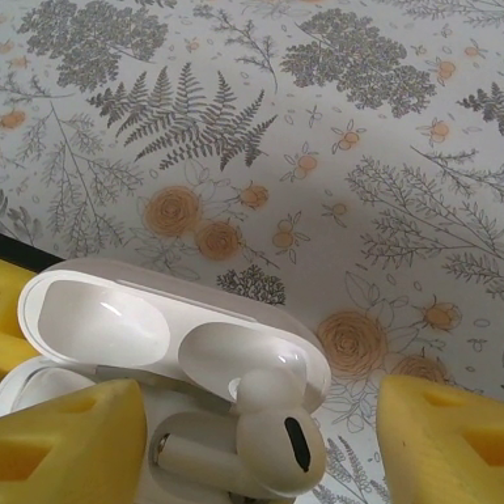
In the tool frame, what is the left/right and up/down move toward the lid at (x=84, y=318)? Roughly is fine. 34 millimetres to the left, then 10 millimetres up
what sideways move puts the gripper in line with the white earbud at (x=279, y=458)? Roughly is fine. 3 millimetres to the right
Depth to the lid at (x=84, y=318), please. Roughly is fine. 99 millimetres
